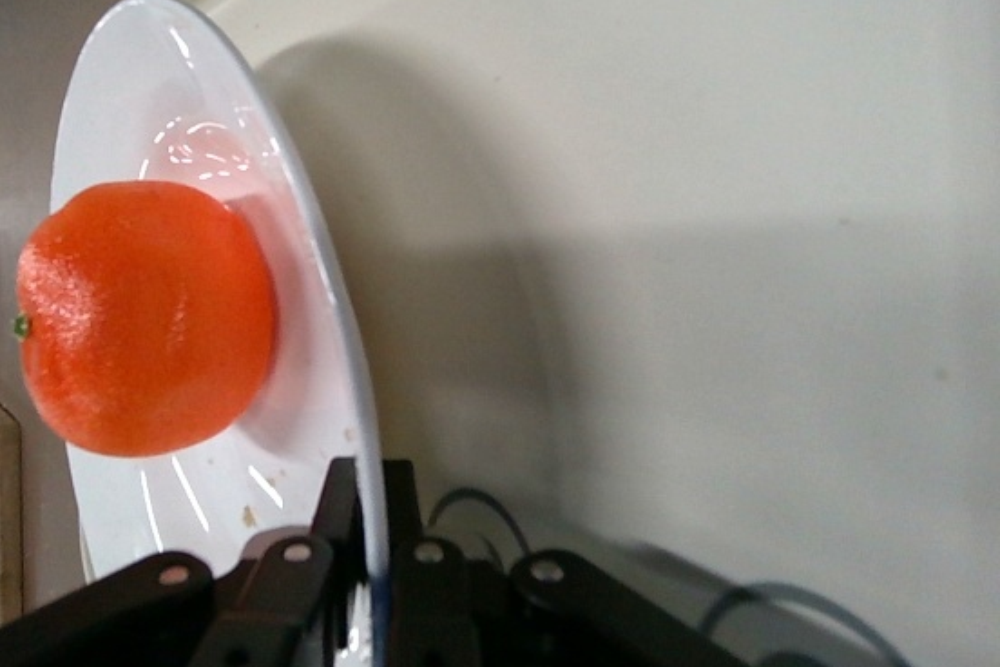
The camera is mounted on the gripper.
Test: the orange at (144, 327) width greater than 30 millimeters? Yep.
